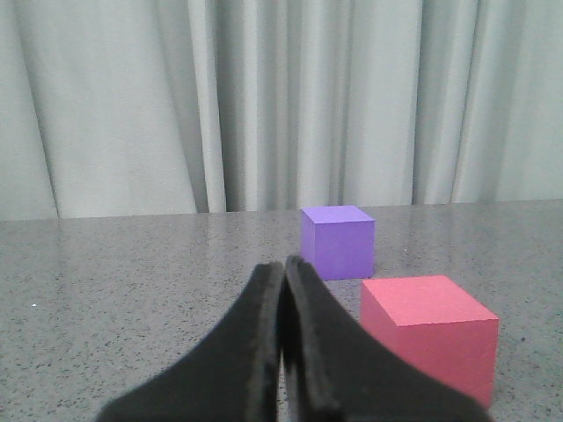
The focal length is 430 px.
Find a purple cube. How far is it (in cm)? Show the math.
Location: (339, 240)
Edges: (337, 206), (337, 279)
Apparent span = 279 - 206 = 73 px
Physical span ≈ 7.8 cm
Distance = focal length × physical span / apparent span = 430 × 7.8 / 73 = 45.9 cm
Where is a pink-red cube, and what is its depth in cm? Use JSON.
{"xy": [431, 331], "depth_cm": 23.6}
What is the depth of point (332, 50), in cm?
66.0
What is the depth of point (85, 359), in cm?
30.3
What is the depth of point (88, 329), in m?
0.340
